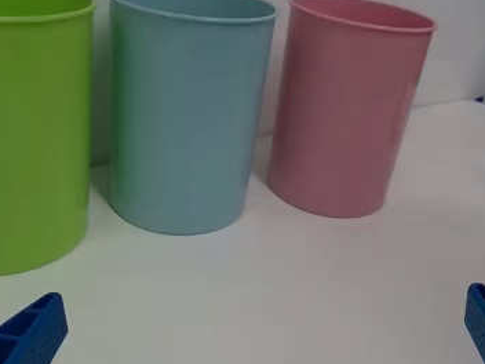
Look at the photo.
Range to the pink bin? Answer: About 53.2 cm.
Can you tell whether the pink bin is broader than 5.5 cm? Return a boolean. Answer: True
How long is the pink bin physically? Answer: Maybe 25.6 cm.
